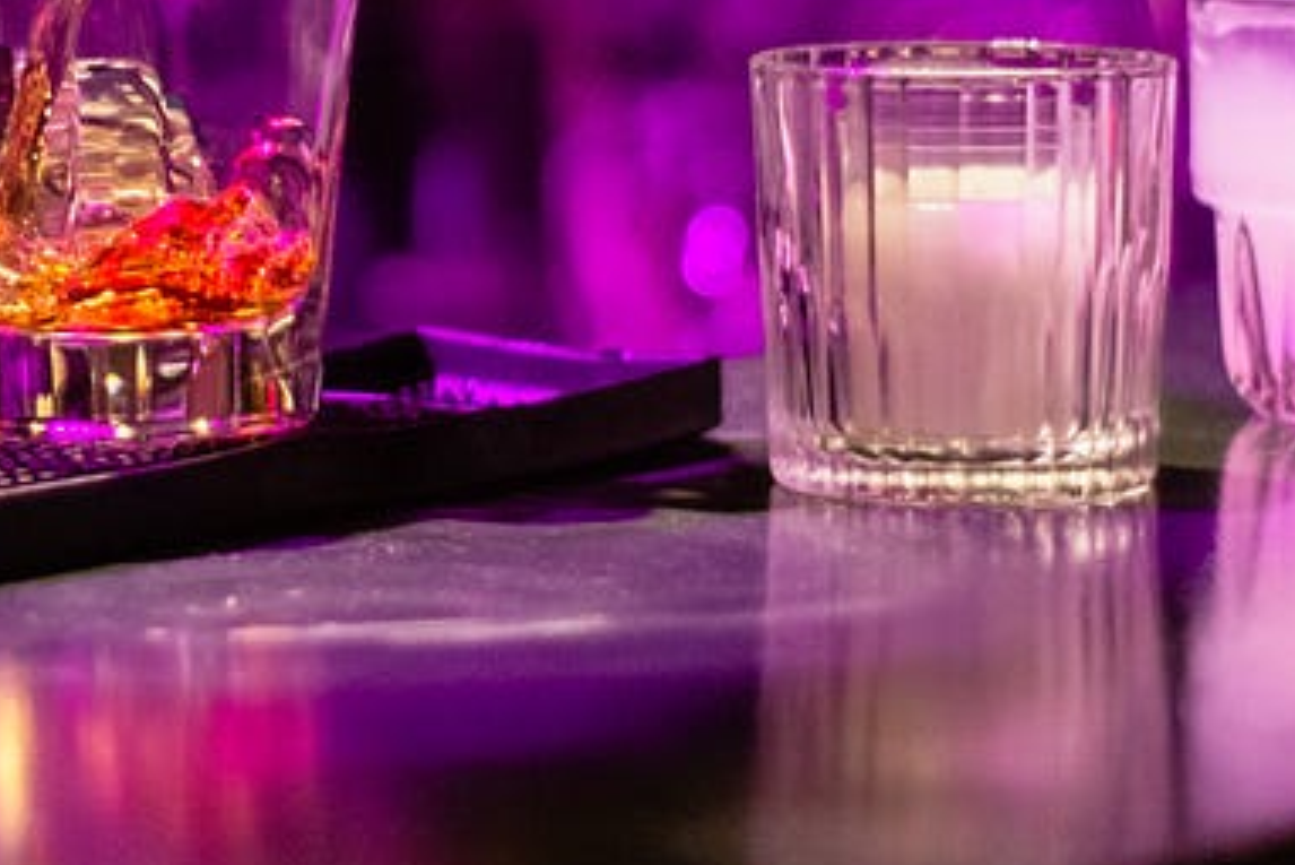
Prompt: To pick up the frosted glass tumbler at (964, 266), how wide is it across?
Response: Around 7.9cm

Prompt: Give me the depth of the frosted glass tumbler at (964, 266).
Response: Around 95.1cm

